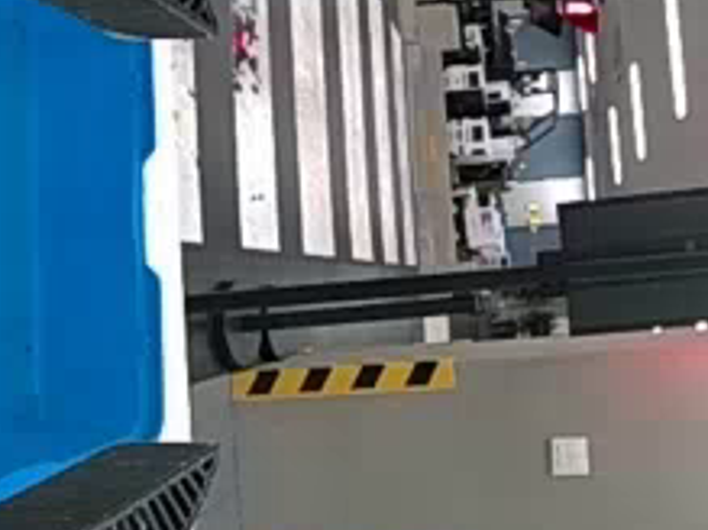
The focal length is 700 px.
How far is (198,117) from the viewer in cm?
251.7

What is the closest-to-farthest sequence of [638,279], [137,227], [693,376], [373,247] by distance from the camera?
1. [137,227]
2. [638,279]
3. [693,376]
4. [373,247]

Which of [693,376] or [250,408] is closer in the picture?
[693,376]

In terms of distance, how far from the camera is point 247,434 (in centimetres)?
261.0

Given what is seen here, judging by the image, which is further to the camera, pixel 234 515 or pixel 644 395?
pixel 234 515

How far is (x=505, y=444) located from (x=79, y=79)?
2127 mm

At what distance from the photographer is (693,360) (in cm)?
222.4

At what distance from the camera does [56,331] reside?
0.50 metres

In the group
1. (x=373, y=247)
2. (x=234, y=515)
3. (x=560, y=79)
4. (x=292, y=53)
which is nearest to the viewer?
(x=234, y=515)

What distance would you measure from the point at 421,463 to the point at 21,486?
2.17 m

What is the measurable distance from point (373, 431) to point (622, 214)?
1230 mm

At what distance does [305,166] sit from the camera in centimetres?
359.6

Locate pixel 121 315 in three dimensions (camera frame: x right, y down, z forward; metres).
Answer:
(-0.151, 0.033, 0.501)

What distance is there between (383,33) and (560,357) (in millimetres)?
4093

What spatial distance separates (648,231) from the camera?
1635 mm

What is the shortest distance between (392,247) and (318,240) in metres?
1.92

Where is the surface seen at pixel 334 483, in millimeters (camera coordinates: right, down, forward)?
(-56, 759, 2522)

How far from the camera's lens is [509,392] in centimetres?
238.1

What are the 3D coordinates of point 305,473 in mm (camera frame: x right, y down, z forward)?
(-156, 728, 2549)

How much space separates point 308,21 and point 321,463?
2350 millimetres

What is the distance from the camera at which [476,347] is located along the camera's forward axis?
2.73 metres

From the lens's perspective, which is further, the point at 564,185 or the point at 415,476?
the point at 564,185

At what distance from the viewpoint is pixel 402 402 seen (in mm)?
2475
